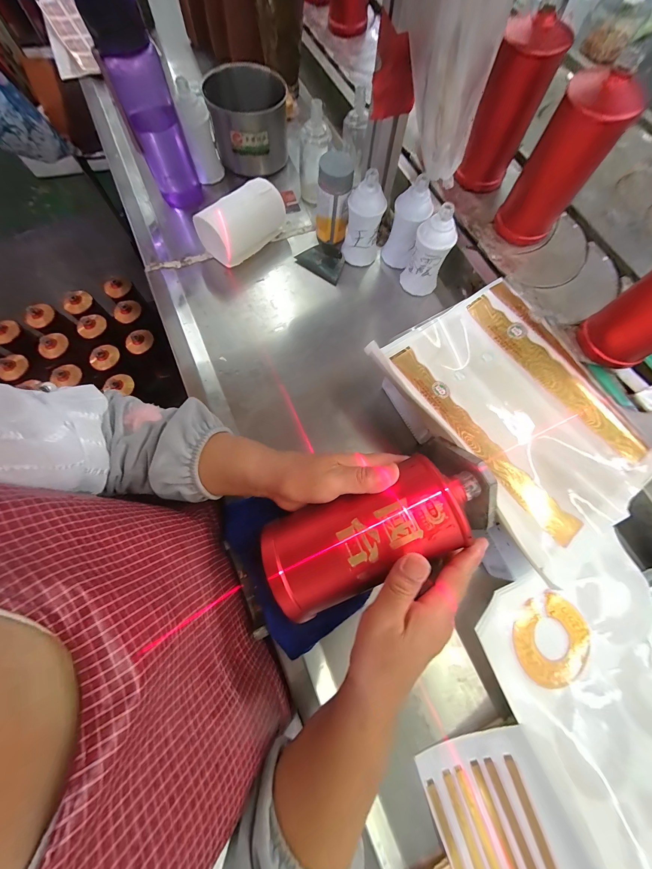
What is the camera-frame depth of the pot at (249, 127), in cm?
51.3
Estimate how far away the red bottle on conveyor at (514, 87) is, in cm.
43.7
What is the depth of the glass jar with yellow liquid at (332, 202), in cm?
45.5
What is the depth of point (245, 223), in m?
0.433
